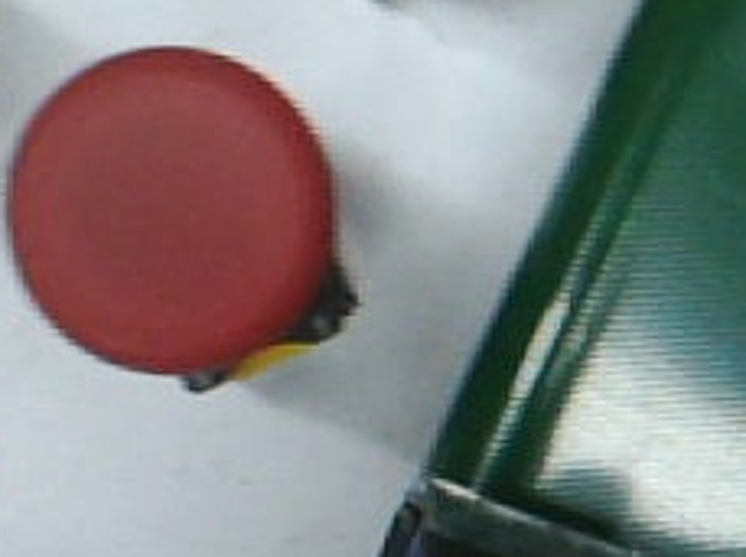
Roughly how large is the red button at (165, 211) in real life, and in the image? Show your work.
Real size ≈ 3.8 cm
Edge pixels: (8, 211), (333, 211)
Size in the image = 333 − 8 = 325 px
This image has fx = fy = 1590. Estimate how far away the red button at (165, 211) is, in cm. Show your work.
Distance = focal length × real size / size in the image = 1590 × 3.8 / 325 = 18.6 cm
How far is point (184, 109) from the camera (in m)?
0.19
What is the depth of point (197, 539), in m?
0.27
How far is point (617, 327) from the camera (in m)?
0.20
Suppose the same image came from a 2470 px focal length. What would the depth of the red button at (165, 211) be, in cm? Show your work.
Distance = focal length × real size / size in the image = 2470 × 3.8 / 325 = 28.9 cm
